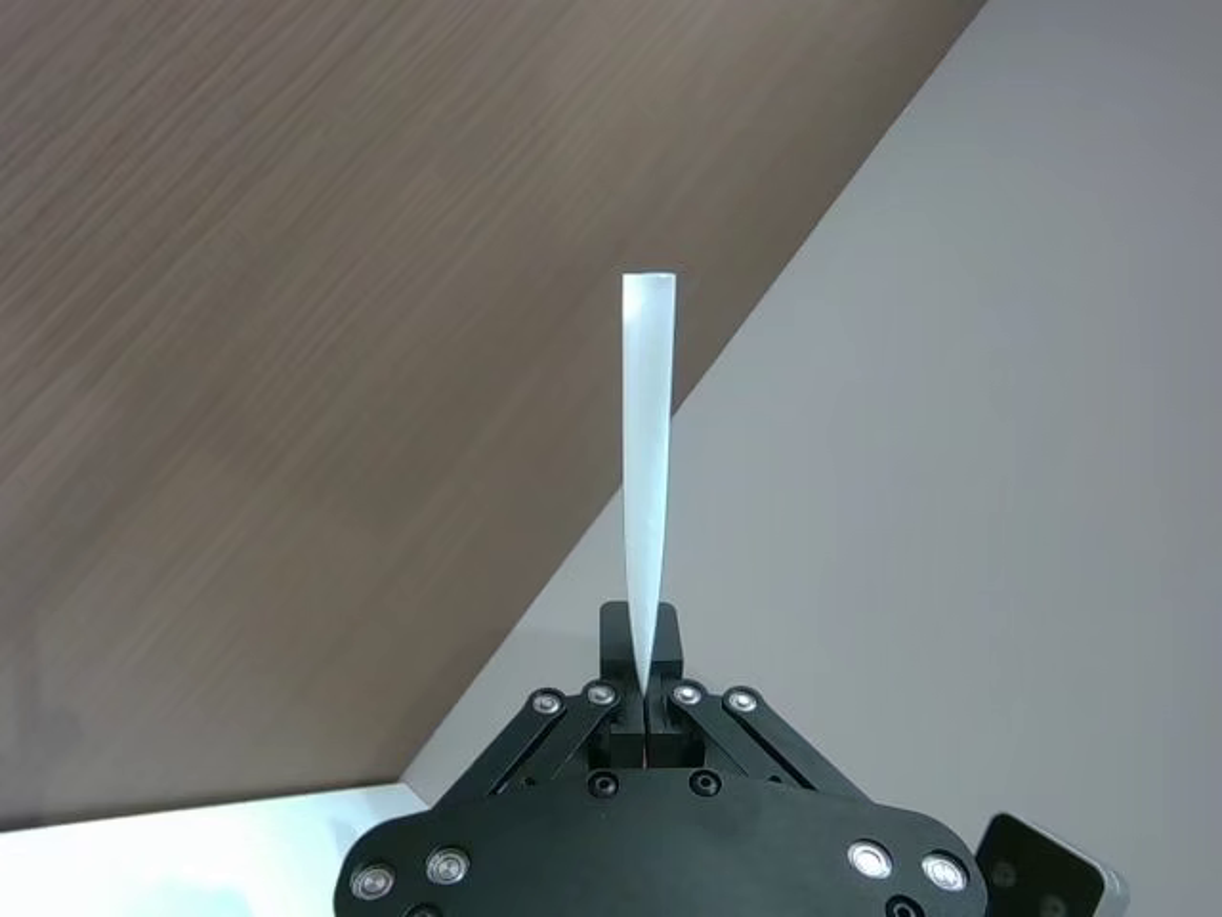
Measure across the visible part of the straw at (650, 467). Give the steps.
Physical size ≈ 8.0 cm
Edges: (650, 274), (650, 661)
Size in the image = 661 − 274 = 387 px
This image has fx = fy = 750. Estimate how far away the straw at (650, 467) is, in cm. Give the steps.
Distance from the camera = focal length × physical size ÷ size in the image = 750 × 8.0 ÷ 387 = 15.5 cm
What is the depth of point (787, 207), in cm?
66.5
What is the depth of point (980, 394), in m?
0.600
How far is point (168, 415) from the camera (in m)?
0.298
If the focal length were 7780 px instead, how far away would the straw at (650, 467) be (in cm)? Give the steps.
Distance from the camera = focal length × physical size ÷ size in the image = 7780 × 8.0 ÷ 387 = 160.8 cm
